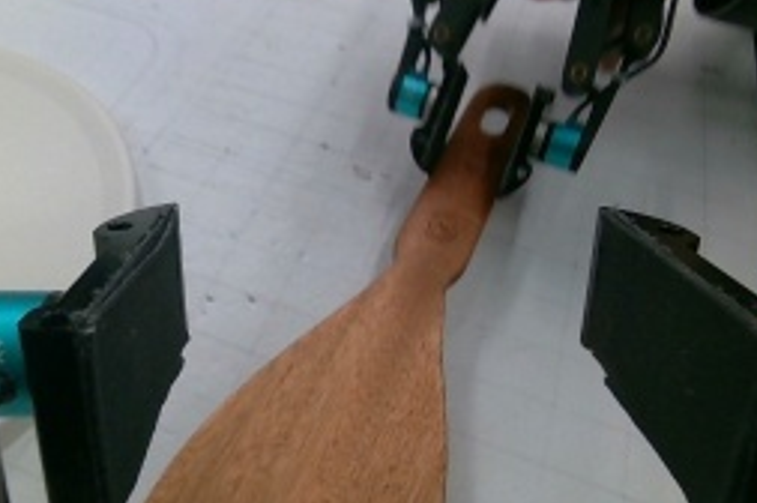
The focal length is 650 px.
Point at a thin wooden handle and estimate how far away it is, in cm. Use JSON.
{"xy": [444, 226], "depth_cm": 22.1}
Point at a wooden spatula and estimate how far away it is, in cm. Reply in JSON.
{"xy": [297, 492], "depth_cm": 17.2}
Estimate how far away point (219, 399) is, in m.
0.201
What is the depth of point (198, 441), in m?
0.179
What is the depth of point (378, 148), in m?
0.275
